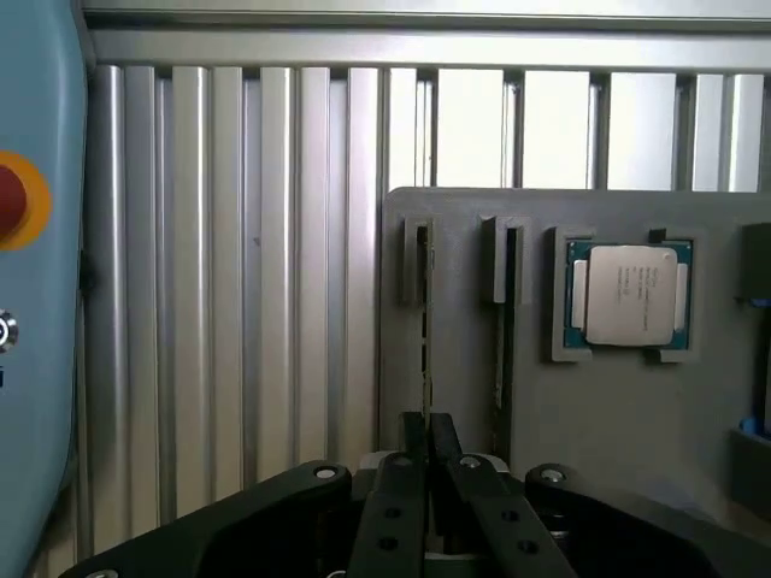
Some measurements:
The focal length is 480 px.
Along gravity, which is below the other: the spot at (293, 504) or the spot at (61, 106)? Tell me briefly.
The spot at (61, 106) is lower.
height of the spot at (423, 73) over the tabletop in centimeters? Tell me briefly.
It's 0.0 cm up.
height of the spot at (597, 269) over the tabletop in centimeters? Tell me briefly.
Its height is 2.2 cm.
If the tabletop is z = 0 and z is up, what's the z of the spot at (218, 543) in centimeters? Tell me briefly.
Its height is 14.2 cm.
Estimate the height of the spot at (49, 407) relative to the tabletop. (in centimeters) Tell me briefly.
Its height is 3.9 cm.
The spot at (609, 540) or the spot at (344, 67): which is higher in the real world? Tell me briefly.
It's the spot at (609, 540).
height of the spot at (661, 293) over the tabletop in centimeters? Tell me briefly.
It's 2.2 cm up.
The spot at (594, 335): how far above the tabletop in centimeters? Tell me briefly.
Its height is 2.1 cm.
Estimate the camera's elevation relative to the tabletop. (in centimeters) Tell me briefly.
It's 22.0 cm up.
